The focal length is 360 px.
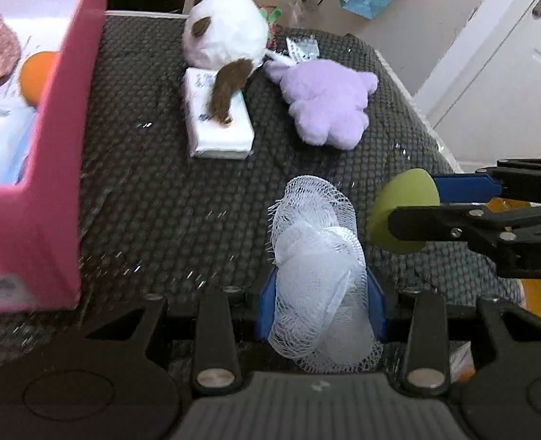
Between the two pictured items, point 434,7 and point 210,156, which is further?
point 434,7

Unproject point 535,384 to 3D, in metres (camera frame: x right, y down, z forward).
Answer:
(0.047, 0.032, 0.048)

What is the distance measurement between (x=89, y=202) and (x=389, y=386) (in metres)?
0.200

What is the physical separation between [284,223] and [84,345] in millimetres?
105

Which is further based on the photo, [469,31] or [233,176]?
[469,31]

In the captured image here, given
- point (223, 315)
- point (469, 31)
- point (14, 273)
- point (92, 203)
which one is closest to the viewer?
point (223, 315)

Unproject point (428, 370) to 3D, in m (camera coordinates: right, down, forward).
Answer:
(0.030, 0.030, 0.061)

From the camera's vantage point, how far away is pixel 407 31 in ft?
2.469

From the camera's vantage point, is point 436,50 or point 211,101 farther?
point 436,50

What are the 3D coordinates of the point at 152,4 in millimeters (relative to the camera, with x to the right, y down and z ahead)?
(-305, -508, 725)

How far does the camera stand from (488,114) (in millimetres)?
907

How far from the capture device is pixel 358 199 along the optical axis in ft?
0.896

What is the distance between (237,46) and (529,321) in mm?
256

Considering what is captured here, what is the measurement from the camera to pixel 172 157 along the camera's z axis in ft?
0.786

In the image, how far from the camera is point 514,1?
54.8 cm

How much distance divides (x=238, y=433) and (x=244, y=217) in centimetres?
18.9

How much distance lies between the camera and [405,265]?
0.251 meters

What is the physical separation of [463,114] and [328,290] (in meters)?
0.971

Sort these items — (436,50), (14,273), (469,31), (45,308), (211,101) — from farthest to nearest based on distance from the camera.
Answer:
(436,50)
(469,31)
(211,101)
(45,308)
(14,273)

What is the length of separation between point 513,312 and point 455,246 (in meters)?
0.219

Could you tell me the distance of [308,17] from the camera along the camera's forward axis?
1.090m

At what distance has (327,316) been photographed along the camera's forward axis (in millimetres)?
122

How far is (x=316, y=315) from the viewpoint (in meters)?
0.122
